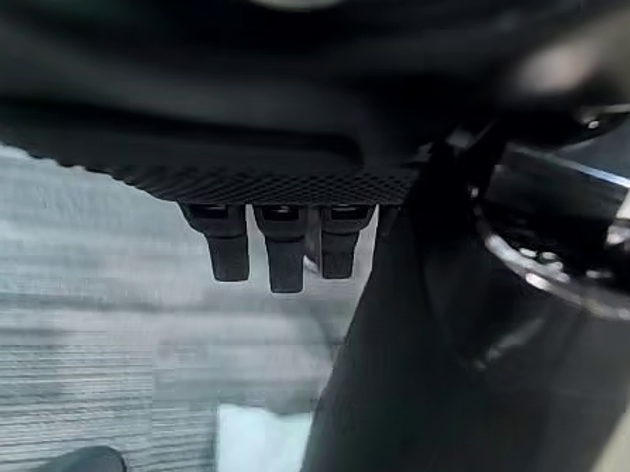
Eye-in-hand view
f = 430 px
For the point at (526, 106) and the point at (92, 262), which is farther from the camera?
the point at (92, 262)
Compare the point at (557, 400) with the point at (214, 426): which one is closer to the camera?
the point at (557, 400)
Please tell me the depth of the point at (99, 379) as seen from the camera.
about 566 millimeters
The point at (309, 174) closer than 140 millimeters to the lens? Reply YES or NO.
YES
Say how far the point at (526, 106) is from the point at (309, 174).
about 36 millimeters
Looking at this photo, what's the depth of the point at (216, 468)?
about 561 millimeters
